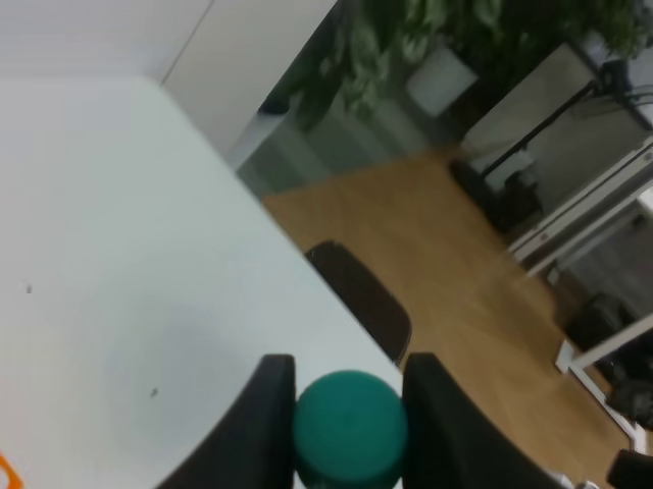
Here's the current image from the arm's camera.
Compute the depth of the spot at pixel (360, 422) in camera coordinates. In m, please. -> About 0.103 m from the camera.
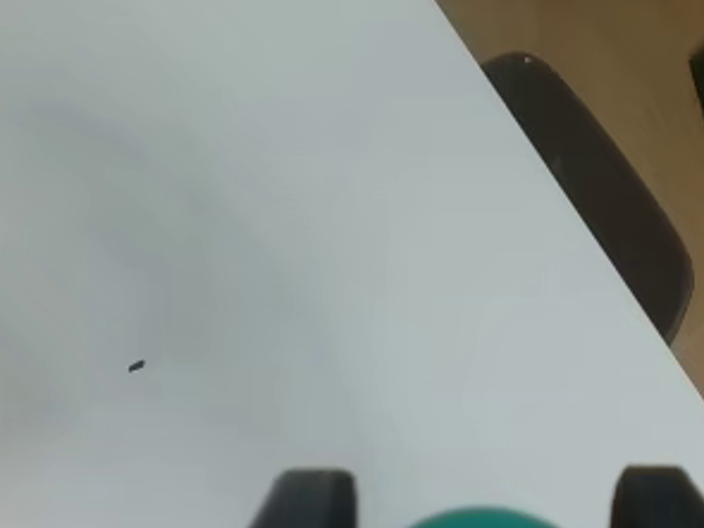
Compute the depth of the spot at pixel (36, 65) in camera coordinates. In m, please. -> About 0.516 m from the camera.
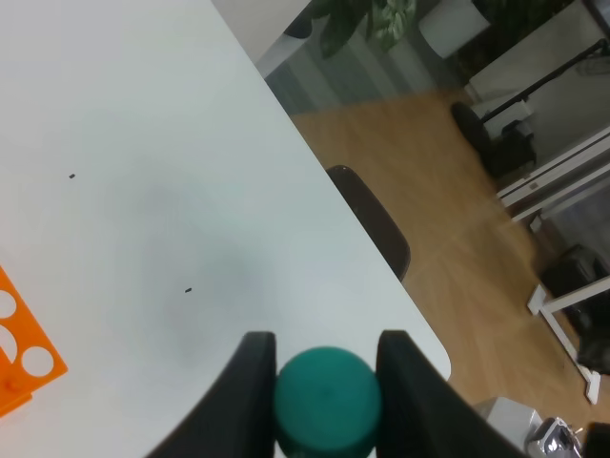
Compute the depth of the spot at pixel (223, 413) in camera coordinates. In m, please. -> About 0.082 m from the camera.
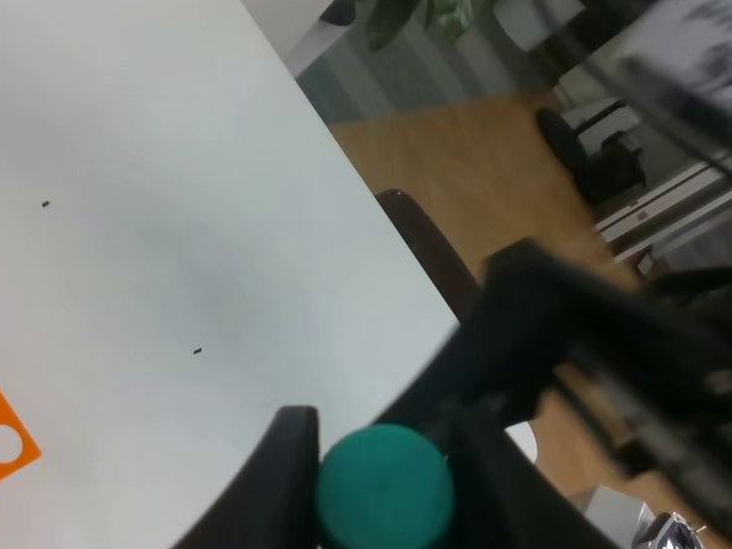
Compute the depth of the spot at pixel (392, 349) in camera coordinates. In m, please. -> About 0.600 m from the camera.
